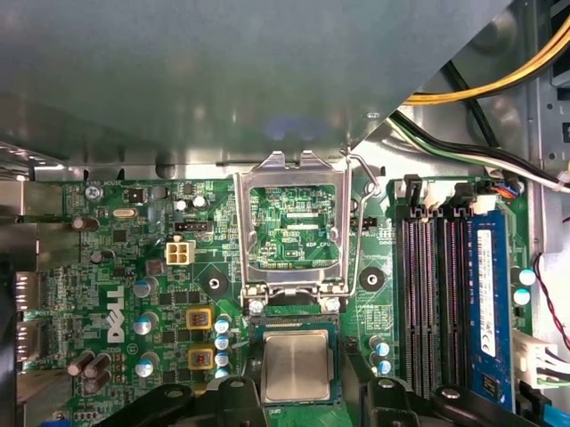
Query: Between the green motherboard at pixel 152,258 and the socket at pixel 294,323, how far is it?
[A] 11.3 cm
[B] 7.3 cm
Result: B
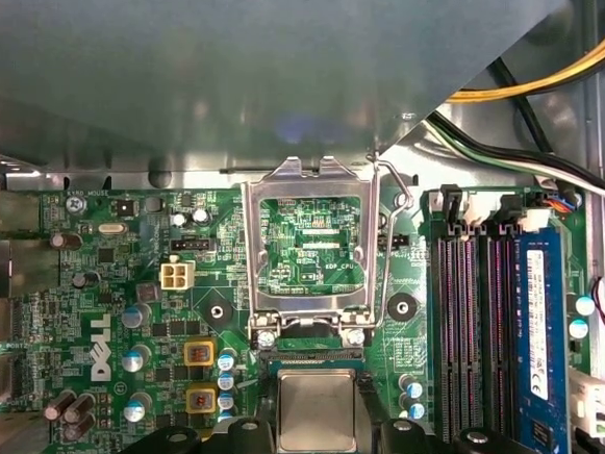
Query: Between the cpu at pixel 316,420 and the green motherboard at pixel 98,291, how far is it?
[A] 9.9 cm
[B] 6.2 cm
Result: A
